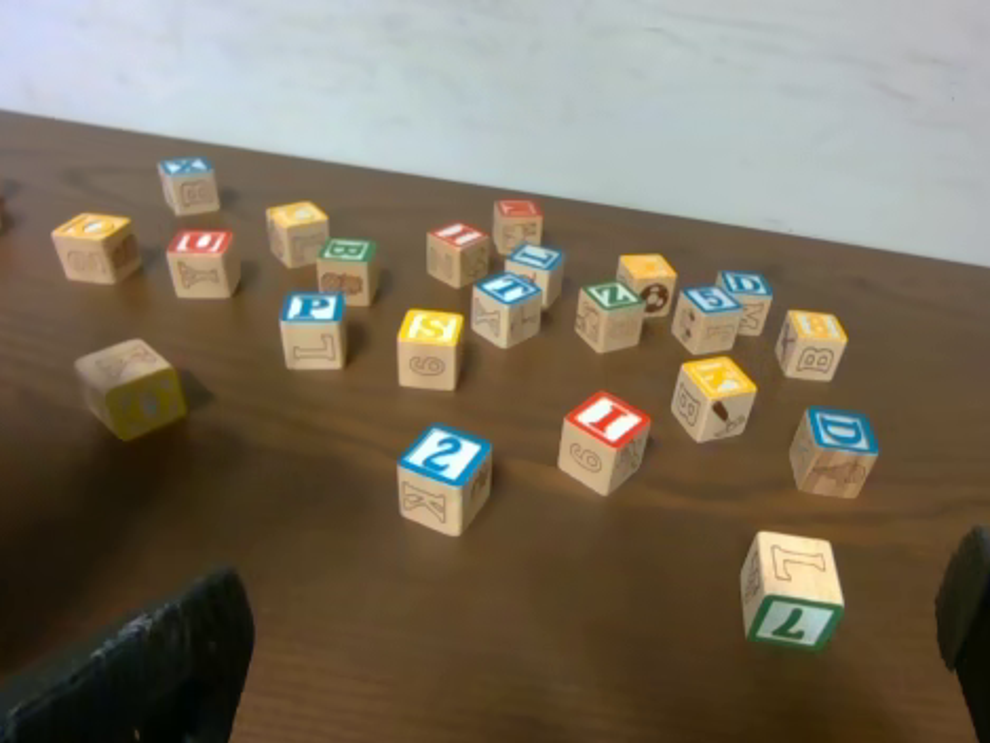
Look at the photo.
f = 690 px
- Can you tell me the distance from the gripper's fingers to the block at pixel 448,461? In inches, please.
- 7.6 inches
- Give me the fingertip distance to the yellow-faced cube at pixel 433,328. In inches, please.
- 10.9 inches
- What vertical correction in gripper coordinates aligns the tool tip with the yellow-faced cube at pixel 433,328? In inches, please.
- 2.1 inches down
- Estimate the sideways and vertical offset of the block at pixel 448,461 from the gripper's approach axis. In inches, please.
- 2.3 inches left and 3.0 inches down
